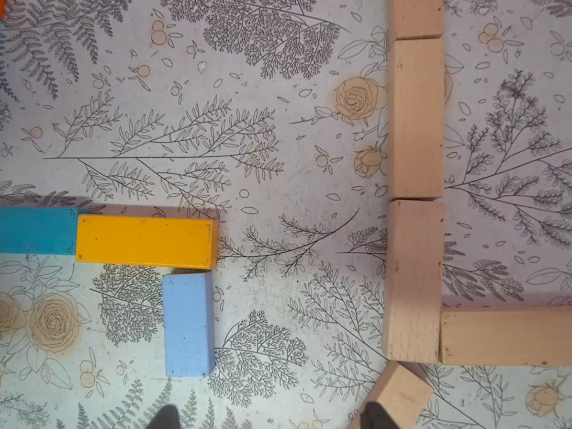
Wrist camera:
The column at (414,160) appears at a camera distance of 19.4cm.
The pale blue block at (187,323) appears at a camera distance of 20.5cm.
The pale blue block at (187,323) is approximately 3.2cm in width.
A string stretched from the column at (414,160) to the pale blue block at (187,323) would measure 16.8cm.
